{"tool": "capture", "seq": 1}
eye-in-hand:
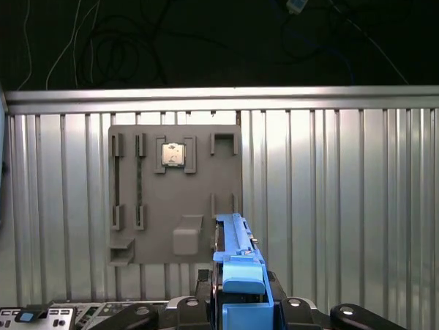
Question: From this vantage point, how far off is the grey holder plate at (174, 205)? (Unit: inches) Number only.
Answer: 17.9

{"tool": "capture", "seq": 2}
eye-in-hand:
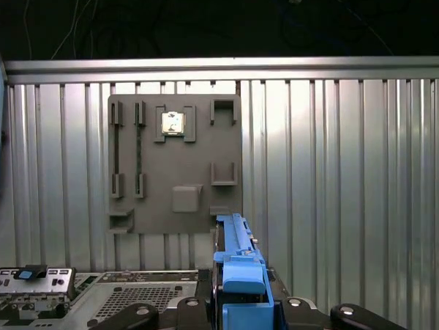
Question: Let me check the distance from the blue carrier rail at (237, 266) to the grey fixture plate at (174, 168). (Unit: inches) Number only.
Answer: 13.4

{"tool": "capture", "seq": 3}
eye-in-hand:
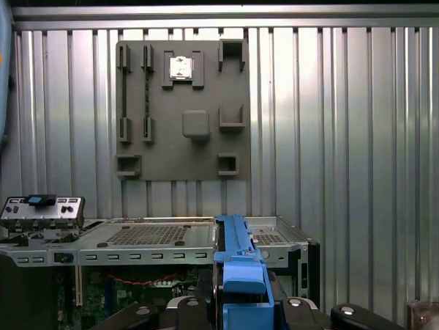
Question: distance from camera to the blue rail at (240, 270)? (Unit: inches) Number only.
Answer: 4.8

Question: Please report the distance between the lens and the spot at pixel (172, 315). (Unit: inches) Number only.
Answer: 4.2

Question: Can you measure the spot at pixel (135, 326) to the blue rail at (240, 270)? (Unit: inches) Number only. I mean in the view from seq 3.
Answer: 1.8

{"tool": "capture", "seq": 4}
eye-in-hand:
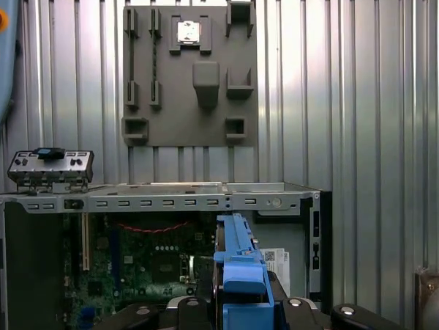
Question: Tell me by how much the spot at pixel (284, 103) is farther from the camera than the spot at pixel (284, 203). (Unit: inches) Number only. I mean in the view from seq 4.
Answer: 7.0

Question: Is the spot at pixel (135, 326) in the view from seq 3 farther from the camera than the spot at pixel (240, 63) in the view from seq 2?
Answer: nope

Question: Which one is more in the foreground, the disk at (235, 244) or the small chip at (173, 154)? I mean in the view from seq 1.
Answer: disk

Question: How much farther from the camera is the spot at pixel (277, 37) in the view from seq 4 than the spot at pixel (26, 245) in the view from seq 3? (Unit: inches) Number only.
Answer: 6.2

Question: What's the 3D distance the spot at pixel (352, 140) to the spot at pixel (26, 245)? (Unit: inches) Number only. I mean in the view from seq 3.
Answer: 18.5

